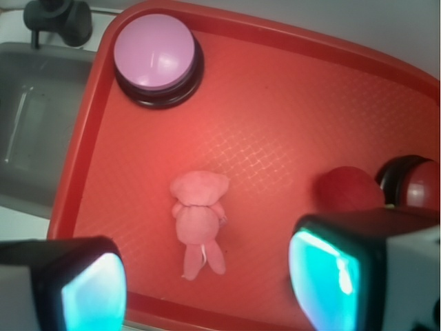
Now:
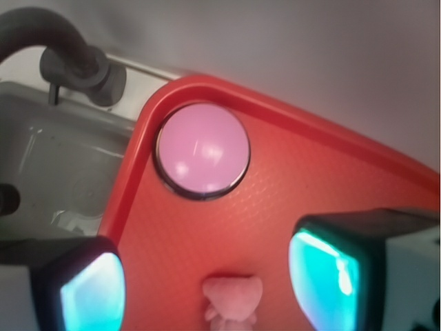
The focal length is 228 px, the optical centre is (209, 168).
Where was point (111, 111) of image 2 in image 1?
[83, 48]
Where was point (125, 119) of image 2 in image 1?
[92, 52]
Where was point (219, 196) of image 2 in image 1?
[174, 94]
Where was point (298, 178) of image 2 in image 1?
[256, 80]
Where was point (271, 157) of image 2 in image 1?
[227, 64]
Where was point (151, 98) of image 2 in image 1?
[109, 24]
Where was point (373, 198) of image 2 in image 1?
[340, 93]
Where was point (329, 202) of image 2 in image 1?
[291, 100]
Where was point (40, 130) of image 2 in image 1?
[31, 88]
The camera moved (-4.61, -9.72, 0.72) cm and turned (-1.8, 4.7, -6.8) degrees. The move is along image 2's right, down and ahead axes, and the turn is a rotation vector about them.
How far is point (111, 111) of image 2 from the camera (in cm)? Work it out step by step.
Same point in image 1: (83, 48)
Lens distortion: too large to triangulate
Depth by eye ≈ 20.7 cm
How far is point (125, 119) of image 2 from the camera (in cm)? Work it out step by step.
Same point in image 1: (92, 52)
Lens distortion: too large to triangulate
Depth by eye ≈ 20.6 cm
